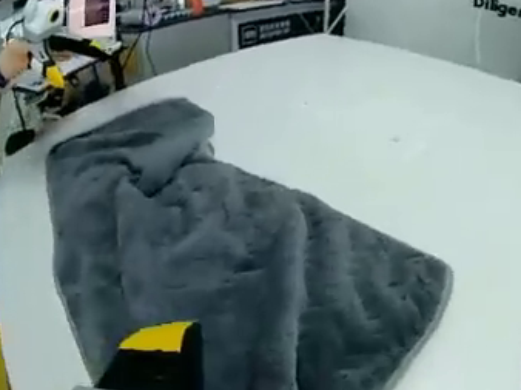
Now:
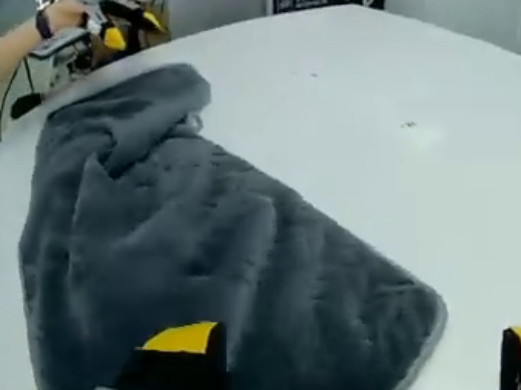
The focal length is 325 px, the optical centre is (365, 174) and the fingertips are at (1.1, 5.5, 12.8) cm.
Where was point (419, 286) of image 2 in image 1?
[429, 257]
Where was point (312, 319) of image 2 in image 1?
[352, 291]
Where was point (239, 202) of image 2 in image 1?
[274, 210]
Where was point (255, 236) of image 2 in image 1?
[294, 234]
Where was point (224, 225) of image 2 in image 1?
[265, 229]
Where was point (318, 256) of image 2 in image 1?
[346, 245]
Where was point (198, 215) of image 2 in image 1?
[238, 223]
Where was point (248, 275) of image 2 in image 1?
[296, 264]
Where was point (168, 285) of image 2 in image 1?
[224, 282]
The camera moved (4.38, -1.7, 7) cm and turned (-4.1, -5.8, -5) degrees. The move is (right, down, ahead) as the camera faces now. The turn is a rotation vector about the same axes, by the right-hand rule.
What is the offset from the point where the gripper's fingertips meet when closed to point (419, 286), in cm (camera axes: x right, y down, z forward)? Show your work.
Same point in image 1: (429, 257)
Lens distortion: small
Corrected for the turn = (429, 257) rotated by (4.1, 5.8, 5) degrees = (456, 241)
Parallax in y = 241 - 286 = -45 px
Pixels from centre = 241 - 174 = 67 px
Depth = (focal length * move down - pixels from centre * move ahead) / parallax = (325 * (-1.7) - 67 * 7) / (-45) = (-552.5 - 469) / (-45) = -1021.5 / (-45) = 22.7 cm
Right of the camera: about 4.0 cm
Down from the camera: about 8.3 cm
Offset = (right, down, depth) - fingertips = (4.0, 8.3, 22.7) - (1.1, 5.5, 12.8) = (2.9, 2.8, 9.9) cm
Between the fingers? no
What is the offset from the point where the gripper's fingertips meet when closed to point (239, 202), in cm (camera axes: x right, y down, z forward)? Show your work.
Same point in image 1: (274, 210)
Lens distortion: small
Corrected for the turn = (274, 210) rotated by (4.1, 5.8, 5) degrees = (307, 180)
Parallax in x = 307 - 239 = 68 px
Pixels from centre = 307 - 365 = -58 px
Depth = (focal length * move right - pixels from centre * move ahead) / parallax = (325 * 4.38 - (-58) * 7) / 68 = (1423.5 - (-406)) / 68 = 1829.5 / 68 = 26.9 cm
Right of the camera: about -11.0 cm
Down from the camera: about 2.5 cm
Offset = (right, down, depth) - fingertips = (-11.0, 2.5, 26.9) - (1.1, 5.5, 12.8) = (-12.1, -3.0, 14.1) cm
Between the fingers? no
